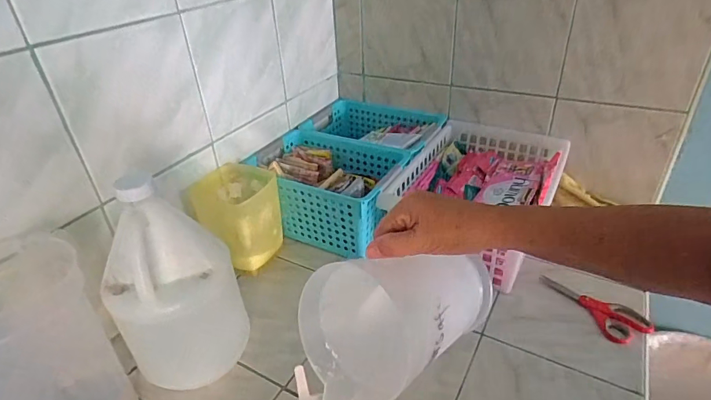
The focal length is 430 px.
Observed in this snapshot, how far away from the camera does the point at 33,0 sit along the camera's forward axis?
0.442 m

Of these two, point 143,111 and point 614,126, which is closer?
point 143,111

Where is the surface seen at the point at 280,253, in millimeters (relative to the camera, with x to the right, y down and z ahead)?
(-136, 96, 777)

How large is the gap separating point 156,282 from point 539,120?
2.353 ft

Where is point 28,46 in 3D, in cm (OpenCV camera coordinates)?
(-34.4, -16.1, 44.8)

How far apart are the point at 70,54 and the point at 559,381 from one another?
70.6 centimetres

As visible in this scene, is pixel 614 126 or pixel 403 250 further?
pixel 614 126

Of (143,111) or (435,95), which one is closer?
(143,111)

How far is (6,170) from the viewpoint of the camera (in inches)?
18.24

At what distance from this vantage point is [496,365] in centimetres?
56.6

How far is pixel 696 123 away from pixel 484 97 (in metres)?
0.347

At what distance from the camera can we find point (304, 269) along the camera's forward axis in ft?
2.454

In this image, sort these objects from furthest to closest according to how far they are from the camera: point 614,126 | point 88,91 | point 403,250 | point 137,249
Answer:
point 614,126 → point 88,91 → point 137,249 → point 403,250

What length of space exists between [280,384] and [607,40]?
0.739 m

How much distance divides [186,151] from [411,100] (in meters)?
0.490

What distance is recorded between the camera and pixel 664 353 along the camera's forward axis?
91.1 cm

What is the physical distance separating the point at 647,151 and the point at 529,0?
345 mm

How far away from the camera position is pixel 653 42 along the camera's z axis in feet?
2.243

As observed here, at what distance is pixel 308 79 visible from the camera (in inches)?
35.27

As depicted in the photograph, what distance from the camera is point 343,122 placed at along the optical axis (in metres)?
1.011

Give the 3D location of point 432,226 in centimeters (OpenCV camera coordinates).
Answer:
(6.3, 2.2, 35.1)

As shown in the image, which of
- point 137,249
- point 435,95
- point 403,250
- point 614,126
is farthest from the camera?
point 435,95

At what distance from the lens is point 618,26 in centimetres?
69.2
